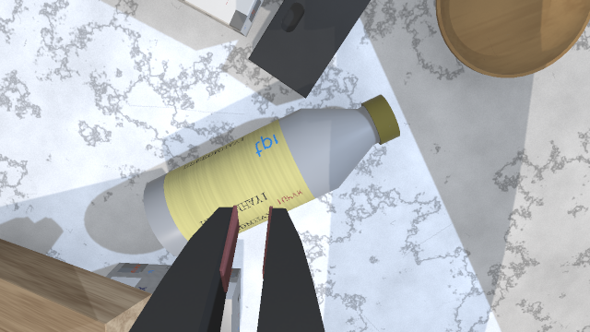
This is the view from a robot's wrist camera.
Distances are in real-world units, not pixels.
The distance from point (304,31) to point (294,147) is 79 mm.
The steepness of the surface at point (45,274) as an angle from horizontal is 90 degrees.
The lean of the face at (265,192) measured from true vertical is 80 degrees.
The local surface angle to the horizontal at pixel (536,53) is 47 degrees.
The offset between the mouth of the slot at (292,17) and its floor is 6 mm.
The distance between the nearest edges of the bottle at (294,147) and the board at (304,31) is 7 mm.
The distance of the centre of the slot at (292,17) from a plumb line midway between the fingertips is 93 mm.
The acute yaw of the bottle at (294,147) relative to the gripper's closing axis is 26 degrees.
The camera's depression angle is 77 degrees.
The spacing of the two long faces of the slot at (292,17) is 10 mm.
